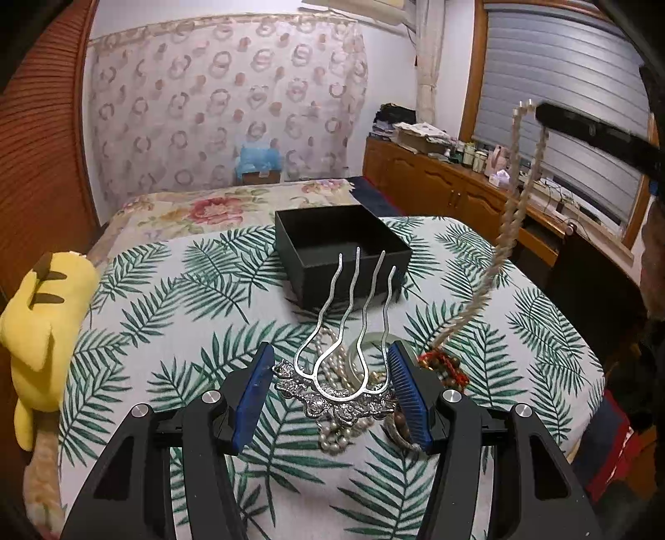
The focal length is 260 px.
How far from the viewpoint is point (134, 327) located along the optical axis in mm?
214

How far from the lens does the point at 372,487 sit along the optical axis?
13.7 cm

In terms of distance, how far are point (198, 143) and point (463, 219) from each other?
77.68 inches

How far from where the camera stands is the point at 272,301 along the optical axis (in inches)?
10.68

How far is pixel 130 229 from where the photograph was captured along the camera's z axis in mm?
814

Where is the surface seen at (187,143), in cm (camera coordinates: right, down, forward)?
(-111.9, -107.7, 153.0)

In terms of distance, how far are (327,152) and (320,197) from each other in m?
1.015

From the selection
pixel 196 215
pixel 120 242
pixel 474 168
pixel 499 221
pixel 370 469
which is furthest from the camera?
pixel 474 168

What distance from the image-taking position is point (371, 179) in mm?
2184

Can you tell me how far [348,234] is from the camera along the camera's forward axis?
0.367 m

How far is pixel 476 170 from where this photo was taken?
57.37 inches

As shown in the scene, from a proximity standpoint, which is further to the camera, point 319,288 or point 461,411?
point 319,288

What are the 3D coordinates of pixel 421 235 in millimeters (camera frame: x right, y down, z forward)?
(159, -85, 432)

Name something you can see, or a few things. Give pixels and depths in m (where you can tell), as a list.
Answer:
- red cord bracelet [444,362]
- palm-leaf cloth [175,316]: 0.236 m
- silver four-pronged hair comb [339,407]: 0.105 m
- black open box [333,233]: 0.360 m
- long white pearl strand [505,233]

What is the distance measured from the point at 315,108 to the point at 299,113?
138 mm

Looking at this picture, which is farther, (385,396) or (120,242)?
(120,242)

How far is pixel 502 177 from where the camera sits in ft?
3.767

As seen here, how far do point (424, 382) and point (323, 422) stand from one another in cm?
12.0
